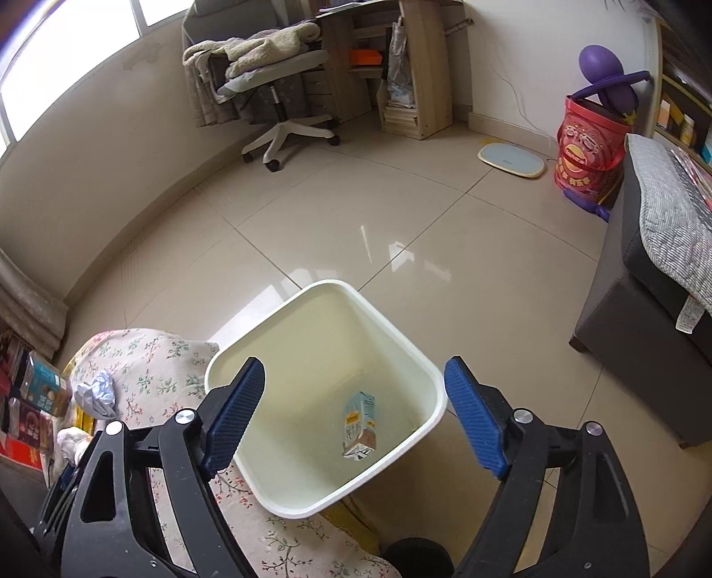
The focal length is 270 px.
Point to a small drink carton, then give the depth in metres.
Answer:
[362, 425], 0.365 metres

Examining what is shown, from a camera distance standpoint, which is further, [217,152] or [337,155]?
[217,152]

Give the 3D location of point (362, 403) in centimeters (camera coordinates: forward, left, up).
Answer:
(39.6, -0.9, -17.1)

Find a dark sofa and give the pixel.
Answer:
(645,311)

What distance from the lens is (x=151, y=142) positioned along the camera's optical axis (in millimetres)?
1000

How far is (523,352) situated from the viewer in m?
0.477

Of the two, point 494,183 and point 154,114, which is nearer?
point 494,183

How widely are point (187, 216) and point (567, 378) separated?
1.533m

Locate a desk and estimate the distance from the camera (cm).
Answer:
(431, 74), 88.6 cm

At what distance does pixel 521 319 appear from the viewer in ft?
1.705

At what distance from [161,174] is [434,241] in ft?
4.825

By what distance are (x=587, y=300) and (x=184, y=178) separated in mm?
1824

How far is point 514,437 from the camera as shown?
0.212 feet

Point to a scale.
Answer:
[512, 160]

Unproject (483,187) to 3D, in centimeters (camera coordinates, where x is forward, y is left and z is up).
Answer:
(80.8, -43.1, 35.0)

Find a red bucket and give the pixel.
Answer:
(588, 156)

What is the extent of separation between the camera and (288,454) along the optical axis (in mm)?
345

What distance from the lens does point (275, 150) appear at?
45.31 inches

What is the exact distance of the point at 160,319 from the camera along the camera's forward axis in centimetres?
75.1

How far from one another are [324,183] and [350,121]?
2.358 feet

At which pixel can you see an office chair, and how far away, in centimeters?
[276,89], 106.3 centimeters

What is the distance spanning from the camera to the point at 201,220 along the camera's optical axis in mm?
1052

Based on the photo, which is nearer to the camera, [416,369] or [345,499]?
[416,369]
